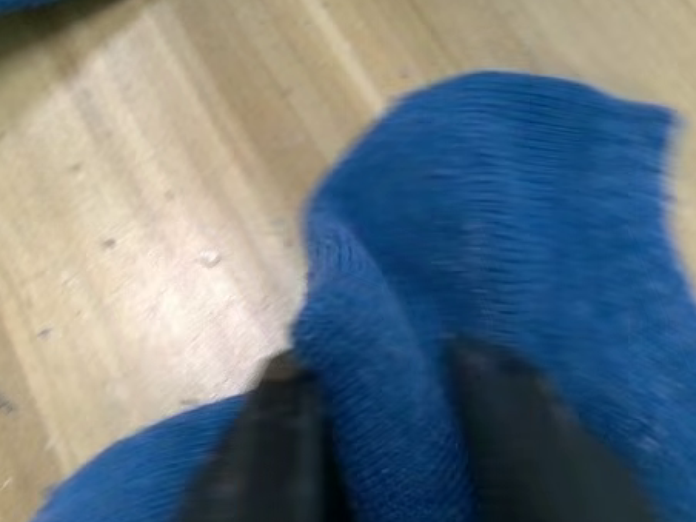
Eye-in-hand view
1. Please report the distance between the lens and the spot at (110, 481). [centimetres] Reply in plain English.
The z-distance from the camera to the spot at (110, 481) is 9.3cm.
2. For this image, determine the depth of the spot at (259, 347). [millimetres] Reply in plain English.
From the viewpoint of this photo, the spot at (259, 347) is 109mm away.
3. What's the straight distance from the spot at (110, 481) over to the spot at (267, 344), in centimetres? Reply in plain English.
The spot at (110, 481) and the spot at (267, 344) are 3.4cm apart.
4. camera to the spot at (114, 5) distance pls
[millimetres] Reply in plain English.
Looking through the camera, the spot at (114, 5) is about 135mm away.
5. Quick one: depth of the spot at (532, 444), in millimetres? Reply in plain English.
From the viewpoint of this photo, the spot at (532, 444) is 67mm away.
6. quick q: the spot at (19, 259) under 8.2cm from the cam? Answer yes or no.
no
